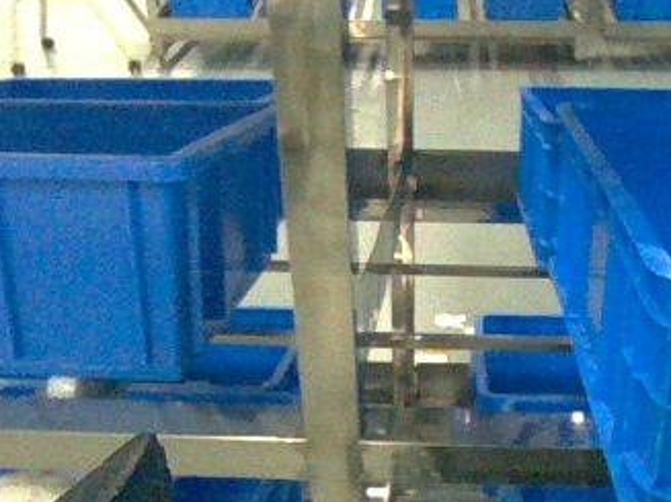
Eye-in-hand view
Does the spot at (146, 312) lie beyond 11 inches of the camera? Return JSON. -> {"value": true}
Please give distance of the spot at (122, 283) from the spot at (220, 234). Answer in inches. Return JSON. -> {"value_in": 4.2}
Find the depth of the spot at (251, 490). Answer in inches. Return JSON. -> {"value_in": 42.9}
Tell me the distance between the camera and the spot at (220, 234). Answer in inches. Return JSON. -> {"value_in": 27.6}
